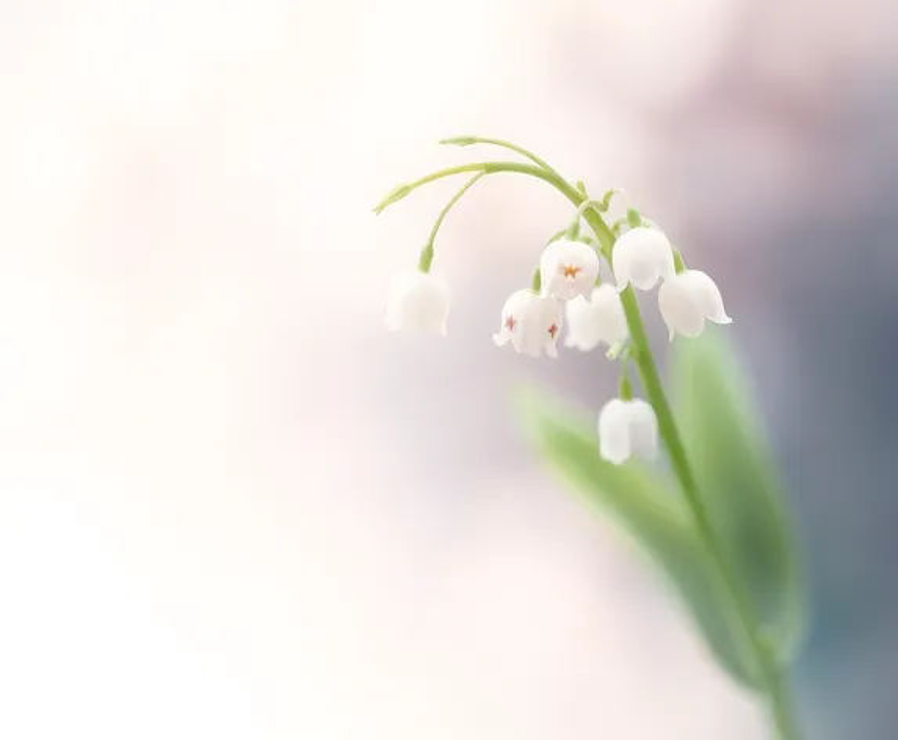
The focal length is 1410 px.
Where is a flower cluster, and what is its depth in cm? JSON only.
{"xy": [582, 311], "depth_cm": 15.3}
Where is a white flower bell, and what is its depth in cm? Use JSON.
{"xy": [690, 303], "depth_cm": 13.8}
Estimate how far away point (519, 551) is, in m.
0.229
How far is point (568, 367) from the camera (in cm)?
22.8
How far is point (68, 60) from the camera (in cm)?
21.5
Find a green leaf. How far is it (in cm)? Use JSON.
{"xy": [738, 482], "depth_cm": 18.5}
